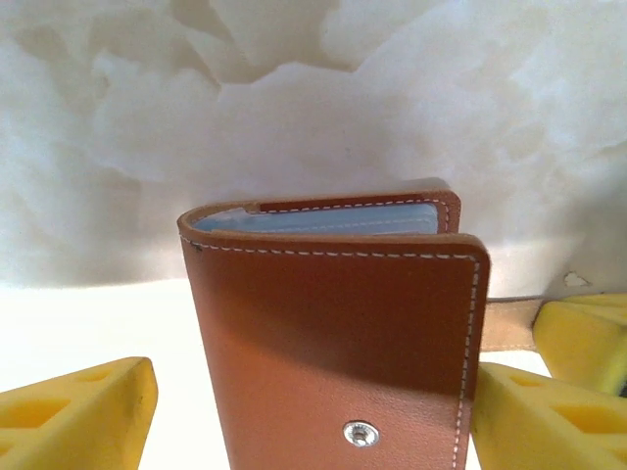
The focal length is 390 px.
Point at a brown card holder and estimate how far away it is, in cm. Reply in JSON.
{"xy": [340, 308], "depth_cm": 7.8}
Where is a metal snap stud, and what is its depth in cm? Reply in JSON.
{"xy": [360, 433], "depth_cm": 8.9}
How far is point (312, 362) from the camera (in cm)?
8.4
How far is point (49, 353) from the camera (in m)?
0.122
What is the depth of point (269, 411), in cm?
9.4
